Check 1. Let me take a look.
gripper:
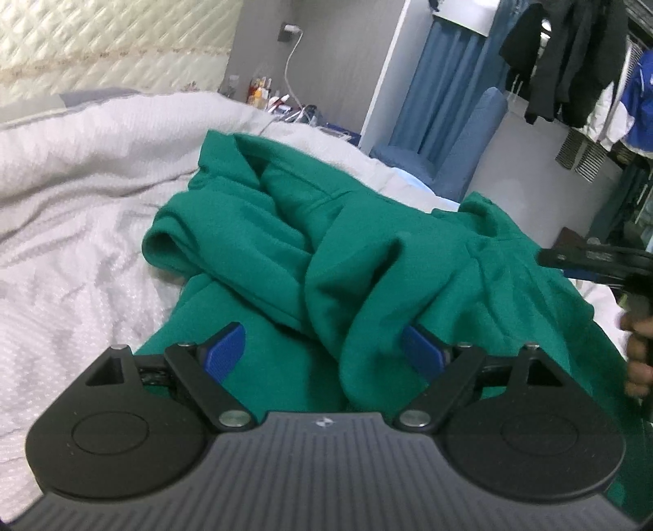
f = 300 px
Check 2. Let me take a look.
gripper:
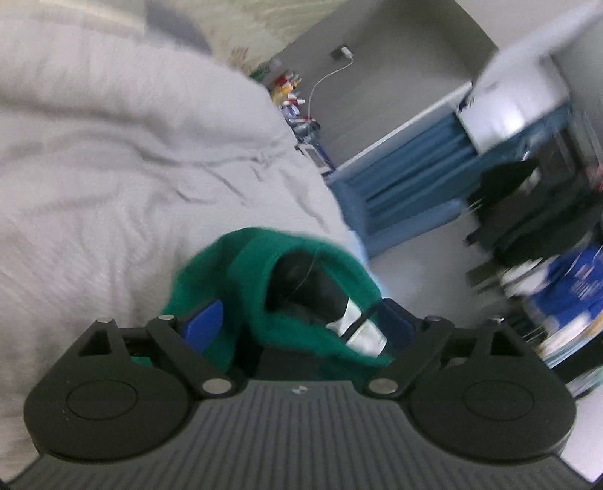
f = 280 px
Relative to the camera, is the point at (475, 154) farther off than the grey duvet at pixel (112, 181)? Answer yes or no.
yes
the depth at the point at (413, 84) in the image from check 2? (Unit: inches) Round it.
43 in
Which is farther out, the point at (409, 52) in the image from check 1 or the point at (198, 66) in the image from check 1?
the point at (409, 52) in the image from check 1
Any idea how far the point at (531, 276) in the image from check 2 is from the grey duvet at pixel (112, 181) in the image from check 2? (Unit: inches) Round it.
76 in
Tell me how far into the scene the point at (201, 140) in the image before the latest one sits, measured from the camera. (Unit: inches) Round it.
16 in
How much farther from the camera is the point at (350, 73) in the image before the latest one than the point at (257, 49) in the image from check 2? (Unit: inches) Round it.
15 in
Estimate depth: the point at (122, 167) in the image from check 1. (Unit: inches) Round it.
12 in
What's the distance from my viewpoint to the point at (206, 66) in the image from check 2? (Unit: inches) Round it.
13 in
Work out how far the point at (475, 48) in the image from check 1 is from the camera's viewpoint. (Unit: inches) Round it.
57 in
